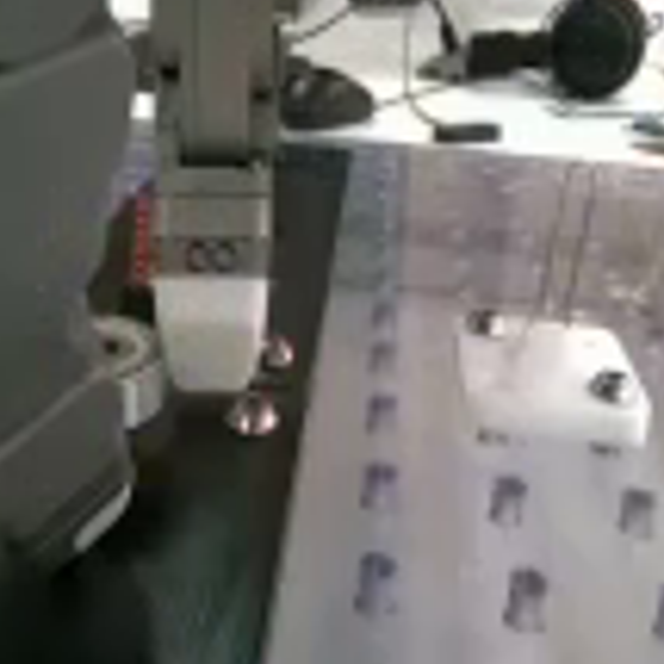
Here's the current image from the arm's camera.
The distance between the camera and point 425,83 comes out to 97cm.
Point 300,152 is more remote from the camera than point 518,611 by 21cm.
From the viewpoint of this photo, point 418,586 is 14cm away.
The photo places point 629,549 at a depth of 15cm.
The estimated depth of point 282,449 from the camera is 15cm.
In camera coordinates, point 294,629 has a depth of 13cm.
